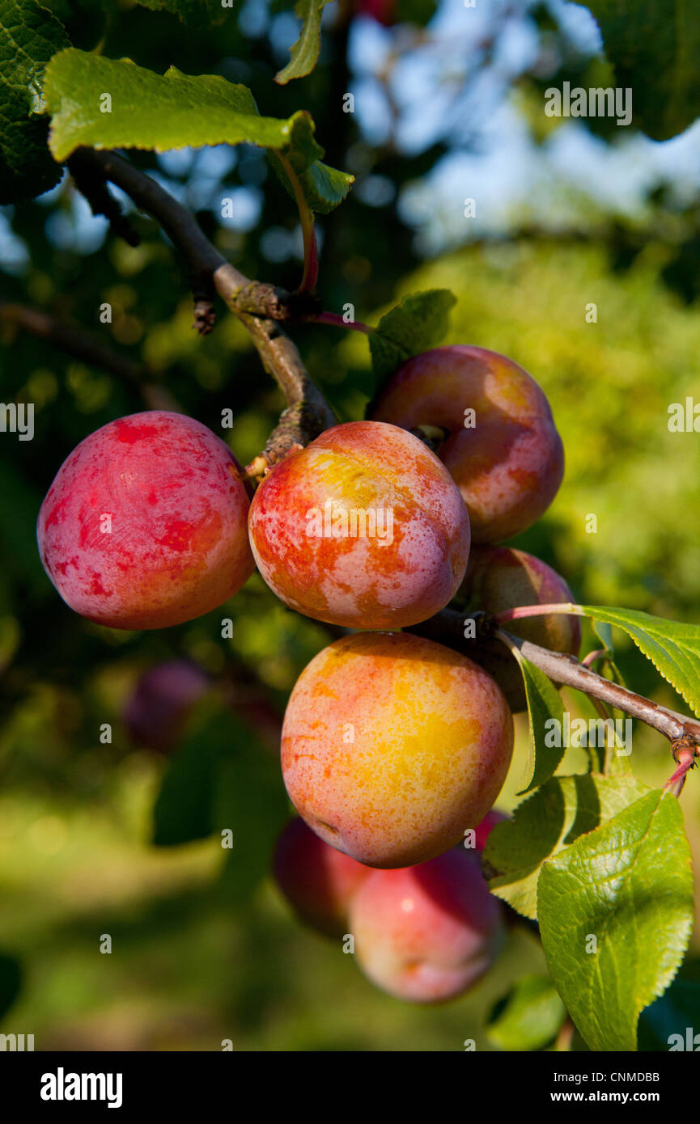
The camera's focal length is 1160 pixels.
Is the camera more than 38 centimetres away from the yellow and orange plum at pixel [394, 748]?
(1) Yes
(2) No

2

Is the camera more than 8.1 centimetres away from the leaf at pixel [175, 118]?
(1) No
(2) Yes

2

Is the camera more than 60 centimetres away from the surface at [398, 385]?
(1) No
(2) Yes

1

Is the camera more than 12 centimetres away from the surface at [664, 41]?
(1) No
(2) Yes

2

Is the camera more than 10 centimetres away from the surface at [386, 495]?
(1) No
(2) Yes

2

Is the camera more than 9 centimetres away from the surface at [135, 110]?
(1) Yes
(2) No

1

